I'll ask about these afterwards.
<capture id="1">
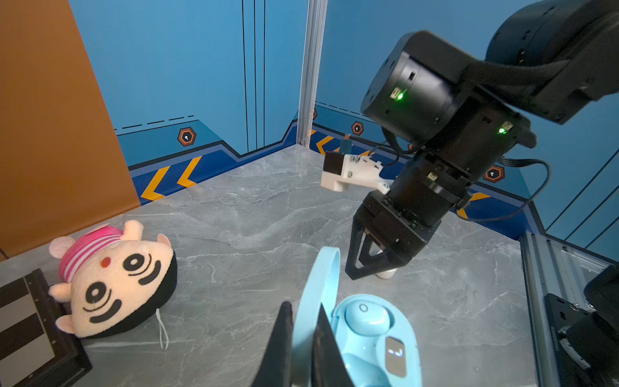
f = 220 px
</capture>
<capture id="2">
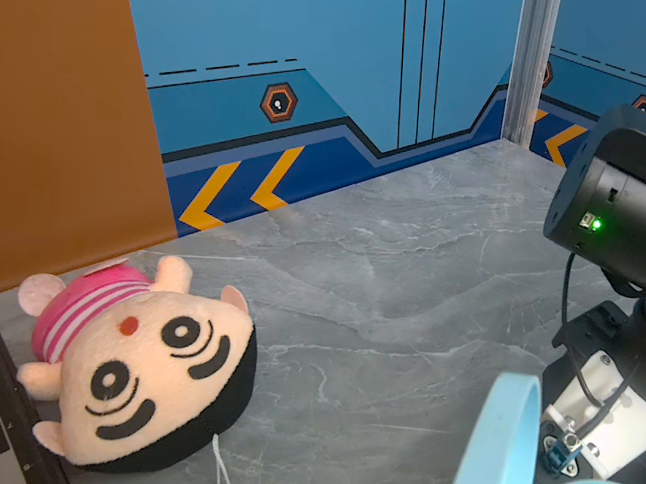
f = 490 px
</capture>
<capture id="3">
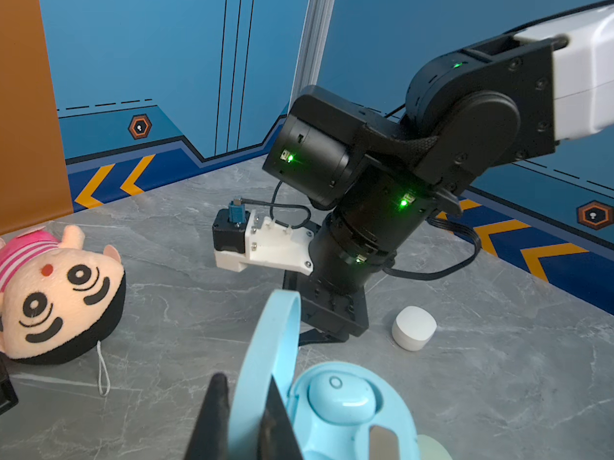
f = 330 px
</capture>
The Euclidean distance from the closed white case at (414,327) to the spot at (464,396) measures 78 millimeters.
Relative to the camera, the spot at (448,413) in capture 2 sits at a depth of 377 millimeters.
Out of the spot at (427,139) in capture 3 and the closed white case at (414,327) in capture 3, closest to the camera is the spot at (427,139) in capture 3.
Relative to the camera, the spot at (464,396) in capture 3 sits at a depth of 420 millimeters.
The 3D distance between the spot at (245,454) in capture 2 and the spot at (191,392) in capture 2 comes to 72 millimeters.
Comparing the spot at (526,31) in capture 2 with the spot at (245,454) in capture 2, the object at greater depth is the spot at (526,31) in capture 2.
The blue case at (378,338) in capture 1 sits 103 millimeters from the camera.
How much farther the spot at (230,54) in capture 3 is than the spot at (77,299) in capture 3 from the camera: 360 millimeters.
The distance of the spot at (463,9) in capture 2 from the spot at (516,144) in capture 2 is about 262 millimeters.
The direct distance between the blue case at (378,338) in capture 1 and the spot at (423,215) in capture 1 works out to 138 millimeters.
